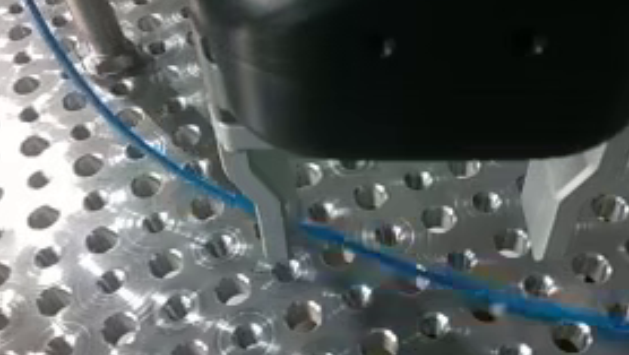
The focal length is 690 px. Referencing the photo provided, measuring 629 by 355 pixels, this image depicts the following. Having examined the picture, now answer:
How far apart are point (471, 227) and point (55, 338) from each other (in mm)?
108

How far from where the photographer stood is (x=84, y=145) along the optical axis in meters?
0.21

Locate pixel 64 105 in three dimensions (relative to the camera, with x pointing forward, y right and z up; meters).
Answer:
(0.225, -0.078, 0.023)

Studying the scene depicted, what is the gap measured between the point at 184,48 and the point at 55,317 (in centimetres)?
10.0

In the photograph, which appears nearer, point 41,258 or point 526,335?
point 526,335

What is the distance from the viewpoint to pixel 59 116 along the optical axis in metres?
0.22

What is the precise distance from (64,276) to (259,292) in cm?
5.2

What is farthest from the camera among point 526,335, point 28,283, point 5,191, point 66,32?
point 66,32

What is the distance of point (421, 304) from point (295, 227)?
41mm

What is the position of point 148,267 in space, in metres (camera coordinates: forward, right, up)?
(0.182, -0.043, -0.024)

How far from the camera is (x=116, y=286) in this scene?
7.10 inches

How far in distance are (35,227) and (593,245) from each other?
15.0cm

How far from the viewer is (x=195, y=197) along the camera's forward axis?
0.640ft

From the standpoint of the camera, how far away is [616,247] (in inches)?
6.64

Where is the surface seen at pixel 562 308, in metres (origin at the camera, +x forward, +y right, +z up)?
(0.160, 0.059, -0.031)

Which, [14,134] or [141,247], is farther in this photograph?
[14,134]

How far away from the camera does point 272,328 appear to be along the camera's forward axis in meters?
0.17

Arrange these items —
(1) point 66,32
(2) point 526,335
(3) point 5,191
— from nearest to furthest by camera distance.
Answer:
(2) point 526,335 → (3) point 5,191 → (1) point 66,32

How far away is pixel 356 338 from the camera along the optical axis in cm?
16.2

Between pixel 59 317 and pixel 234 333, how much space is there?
4.5 centimetres

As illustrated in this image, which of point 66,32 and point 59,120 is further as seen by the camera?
point 66,32

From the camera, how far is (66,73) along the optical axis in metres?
0.23

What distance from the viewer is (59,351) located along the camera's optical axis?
0.17 m
